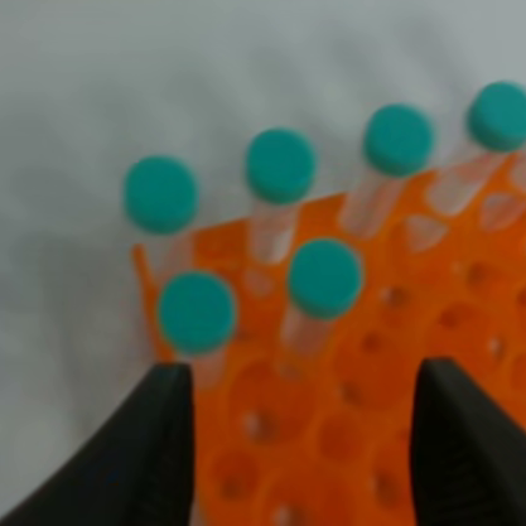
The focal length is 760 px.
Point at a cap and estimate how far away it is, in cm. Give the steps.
Location: (160, 194)
Edge pixels: (161, 155), (161, 233)
Span in pixels = 233 - 155 = 78 px
True span ≈ 2.1 cm
Distance from the camera = focal length · true span / span in pixels = 760 · 2.1 / 78 = 20.5 cm
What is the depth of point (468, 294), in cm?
27.4
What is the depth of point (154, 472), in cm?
9.1
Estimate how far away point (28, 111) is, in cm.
33.1
